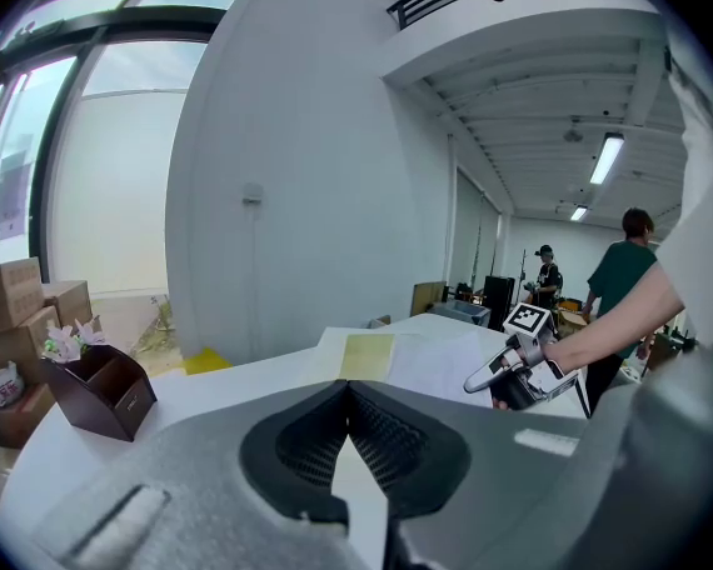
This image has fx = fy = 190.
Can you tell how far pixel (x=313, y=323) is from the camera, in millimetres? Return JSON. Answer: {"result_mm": 1091}
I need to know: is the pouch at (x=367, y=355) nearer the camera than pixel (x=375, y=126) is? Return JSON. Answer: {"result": true}
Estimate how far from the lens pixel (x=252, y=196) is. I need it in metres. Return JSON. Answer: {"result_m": 0.748}
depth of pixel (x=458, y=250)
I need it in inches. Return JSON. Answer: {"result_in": 106.2}
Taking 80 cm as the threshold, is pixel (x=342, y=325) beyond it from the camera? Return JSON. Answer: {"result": true}
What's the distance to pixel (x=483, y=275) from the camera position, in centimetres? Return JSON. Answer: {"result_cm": 382.0}
